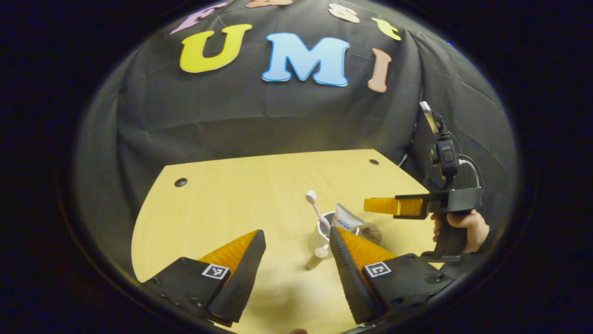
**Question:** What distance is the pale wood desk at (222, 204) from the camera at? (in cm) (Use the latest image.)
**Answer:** I'd say 39.6 cm.

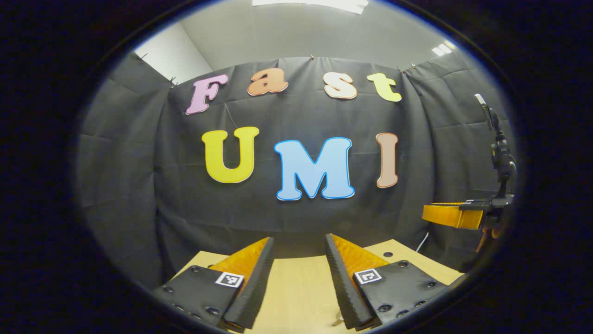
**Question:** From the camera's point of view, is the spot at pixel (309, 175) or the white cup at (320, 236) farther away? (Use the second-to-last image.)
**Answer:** The spot at pixel (309, 175) is deeper.

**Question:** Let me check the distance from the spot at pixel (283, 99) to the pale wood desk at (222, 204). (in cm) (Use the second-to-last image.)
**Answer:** Straight line: 55.5 cm.

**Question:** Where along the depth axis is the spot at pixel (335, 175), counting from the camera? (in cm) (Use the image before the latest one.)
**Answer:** Maybe 59.3 cm.

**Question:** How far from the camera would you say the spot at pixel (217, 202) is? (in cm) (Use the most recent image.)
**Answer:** Looks like 68.7 cm.

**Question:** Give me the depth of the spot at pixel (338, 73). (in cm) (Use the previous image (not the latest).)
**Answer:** About 56.1 cm from the camera.

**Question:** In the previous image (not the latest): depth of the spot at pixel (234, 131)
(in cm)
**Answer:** Approximately 62.5 cm.

